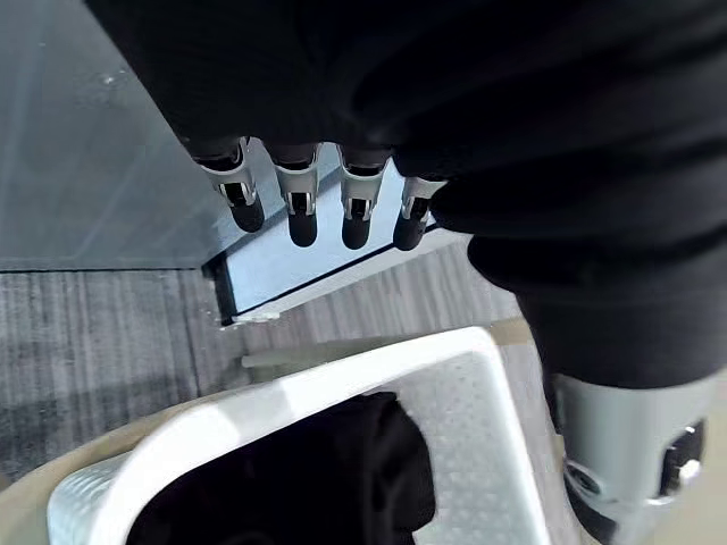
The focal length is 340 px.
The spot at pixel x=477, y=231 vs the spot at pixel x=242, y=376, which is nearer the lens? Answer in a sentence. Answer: For the spot at pixel x=477, y=231 versus the spot at pixel x=242, y=376, closer to the camera is the spot at pixel x=477, y=231.
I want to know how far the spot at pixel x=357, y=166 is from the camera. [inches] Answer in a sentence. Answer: Seen from the camera, the spot at pixel x=357, y=166 lies at a depth of 5.6 inches.
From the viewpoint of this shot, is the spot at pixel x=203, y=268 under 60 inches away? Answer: yes
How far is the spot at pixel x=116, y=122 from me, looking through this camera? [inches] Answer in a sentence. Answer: From the lens, the spot at pixel x=116, y=122 is about 10.6 inches away.
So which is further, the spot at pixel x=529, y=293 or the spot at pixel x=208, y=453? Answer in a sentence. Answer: As for the spot at pixel x=529, y=293 and the spot at pixel x=208, y=453, the farther away is the spot at pixel x=208, y=453.
